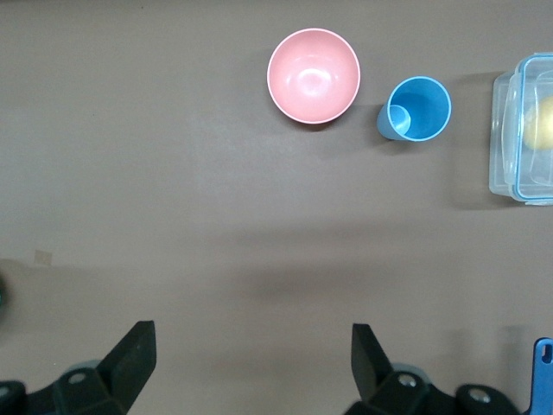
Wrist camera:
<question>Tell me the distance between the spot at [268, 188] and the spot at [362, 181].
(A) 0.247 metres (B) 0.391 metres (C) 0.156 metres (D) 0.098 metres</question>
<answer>(C) 0.156 metres</answer>
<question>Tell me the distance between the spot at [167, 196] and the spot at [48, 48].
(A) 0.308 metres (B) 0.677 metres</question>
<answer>(A) 0.308 metres</answer>
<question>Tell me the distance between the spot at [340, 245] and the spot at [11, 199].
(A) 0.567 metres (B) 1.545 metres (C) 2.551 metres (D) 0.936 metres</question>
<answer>(A) 0.567 metres</answer>
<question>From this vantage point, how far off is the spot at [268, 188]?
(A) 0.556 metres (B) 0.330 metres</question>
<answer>(A) 0.556 metres</answer>
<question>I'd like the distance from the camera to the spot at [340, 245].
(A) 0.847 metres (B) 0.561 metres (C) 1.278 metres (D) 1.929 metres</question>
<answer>(B) 0.561 metres</answer>
